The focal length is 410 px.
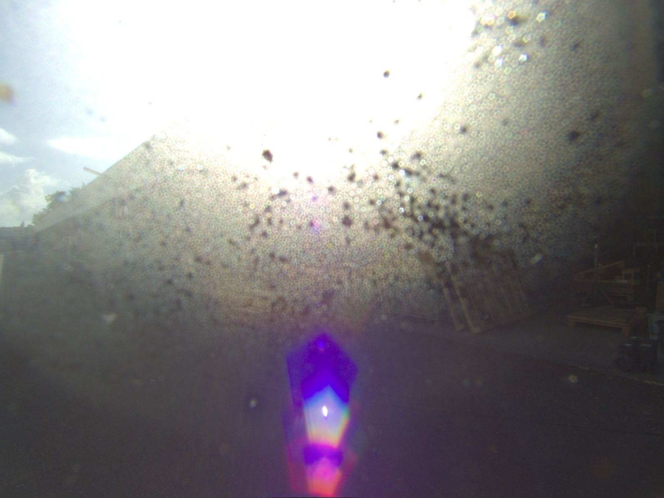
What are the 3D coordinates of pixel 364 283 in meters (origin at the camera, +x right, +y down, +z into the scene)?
(0.64, 0.67, 8.26)

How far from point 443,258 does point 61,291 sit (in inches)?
467

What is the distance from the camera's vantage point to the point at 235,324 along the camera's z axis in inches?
274

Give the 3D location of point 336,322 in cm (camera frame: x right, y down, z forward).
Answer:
(7, 122, 699)

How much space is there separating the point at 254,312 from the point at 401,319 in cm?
265

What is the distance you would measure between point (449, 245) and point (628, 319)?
2.65 m

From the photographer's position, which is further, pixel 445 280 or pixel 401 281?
pixel 401 281

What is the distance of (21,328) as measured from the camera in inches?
268

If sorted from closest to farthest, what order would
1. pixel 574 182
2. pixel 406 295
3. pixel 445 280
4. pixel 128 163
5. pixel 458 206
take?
pixel 445 280
pixel 406 295
pixel 458 206
pixel 574 182
pixel 128 163

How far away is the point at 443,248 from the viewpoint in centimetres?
629

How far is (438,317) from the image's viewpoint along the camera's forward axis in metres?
6.48

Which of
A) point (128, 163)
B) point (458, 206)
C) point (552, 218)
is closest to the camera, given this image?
point (458, 206)

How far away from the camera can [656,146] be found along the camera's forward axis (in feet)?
46.2

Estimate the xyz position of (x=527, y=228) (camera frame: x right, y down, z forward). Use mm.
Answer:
(5529, -552, 11851)

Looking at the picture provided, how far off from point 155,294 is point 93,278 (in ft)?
24.6

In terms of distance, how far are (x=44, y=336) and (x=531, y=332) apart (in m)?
7.45

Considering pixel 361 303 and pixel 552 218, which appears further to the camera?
pixel 552 218

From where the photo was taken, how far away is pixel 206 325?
6.91 meters

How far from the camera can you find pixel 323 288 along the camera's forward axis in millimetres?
9282

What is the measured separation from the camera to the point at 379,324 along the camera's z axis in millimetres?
6703

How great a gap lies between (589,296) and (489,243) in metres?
2.84

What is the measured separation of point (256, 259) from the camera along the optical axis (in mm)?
13646

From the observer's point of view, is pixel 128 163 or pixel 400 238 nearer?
pixel 400 238
